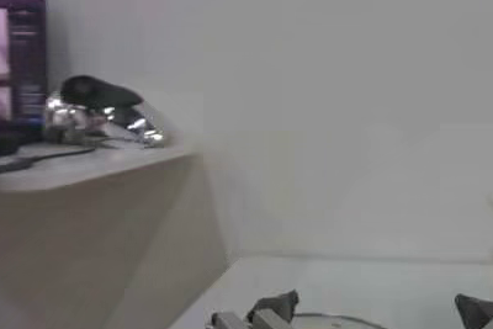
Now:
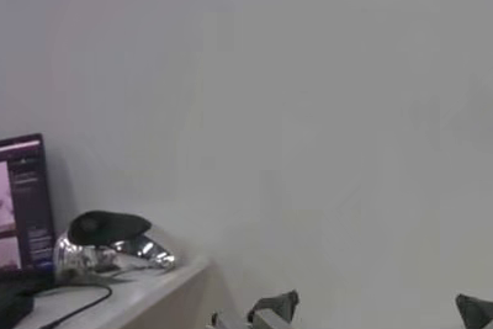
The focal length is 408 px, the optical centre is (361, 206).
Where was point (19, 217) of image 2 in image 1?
[13, 68]
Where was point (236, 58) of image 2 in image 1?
out of view
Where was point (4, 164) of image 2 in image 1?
[3, 12]
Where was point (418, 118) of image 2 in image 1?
[422, 48]
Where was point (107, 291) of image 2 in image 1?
[91, 147]
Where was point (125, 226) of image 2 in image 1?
[117, 96]
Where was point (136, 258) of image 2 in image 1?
[124, 130]
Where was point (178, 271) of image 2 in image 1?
[162, 149]
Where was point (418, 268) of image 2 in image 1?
[393, 194]
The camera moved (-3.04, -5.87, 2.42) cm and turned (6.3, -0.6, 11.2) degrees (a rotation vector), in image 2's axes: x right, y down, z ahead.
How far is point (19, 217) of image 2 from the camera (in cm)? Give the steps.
In image 1: (13, 68)
Lens distortion: small
With the camera's turn undone = (13, 68) rotated by (-6.3, 0.6, -11.2) degrees = (12, 184)
Shift in y = 184 - 217 = -33 px
Pixels from centre = 184 - 206 = -22 px
Depth = (focal length * move down - pixels from centre * move ahead) / shift = (408 * (-5.87) - (-22) * 2.42) / (-33) = (-2394.96 - (-53.24)) / (-33) = -2341.72 / (-33) = 71.0 cm
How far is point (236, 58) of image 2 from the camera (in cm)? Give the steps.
In image 1: out of view, so can't triangulate
Estimated depth ≈ 68.8 cm
